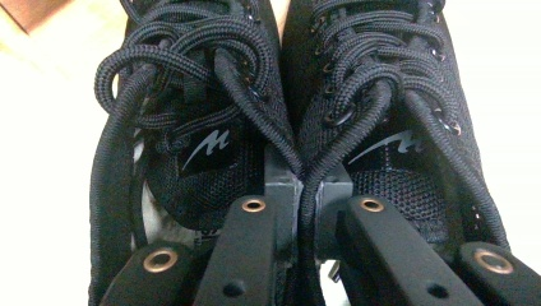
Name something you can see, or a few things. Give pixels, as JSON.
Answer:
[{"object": "black shoes", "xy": [268, 115]}]

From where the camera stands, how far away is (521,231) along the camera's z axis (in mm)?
175

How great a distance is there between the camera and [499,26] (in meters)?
0.203

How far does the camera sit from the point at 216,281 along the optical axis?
0.050m

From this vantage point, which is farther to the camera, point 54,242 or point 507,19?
point 507,19

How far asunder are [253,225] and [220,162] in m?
0.041

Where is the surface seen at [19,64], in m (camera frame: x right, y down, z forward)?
(-0.186, -0.066, 0.203)

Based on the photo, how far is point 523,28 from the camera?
20.2 cm

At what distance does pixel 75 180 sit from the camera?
189mm

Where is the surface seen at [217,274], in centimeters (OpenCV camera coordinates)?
(-1.0, 2.3, 5.1)

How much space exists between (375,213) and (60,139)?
0.217 meters

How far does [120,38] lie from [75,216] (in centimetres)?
12.9

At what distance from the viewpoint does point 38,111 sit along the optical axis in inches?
7.82

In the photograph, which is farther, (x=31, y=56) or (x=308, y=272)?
(x=31, y=56)

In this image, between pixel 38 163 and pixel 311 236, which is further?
pixel 38 163

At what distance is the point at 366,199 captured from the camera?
76 mm

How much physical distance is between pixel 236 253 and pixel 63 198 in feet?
0.613

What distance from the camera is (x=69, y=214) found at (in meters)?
0.184
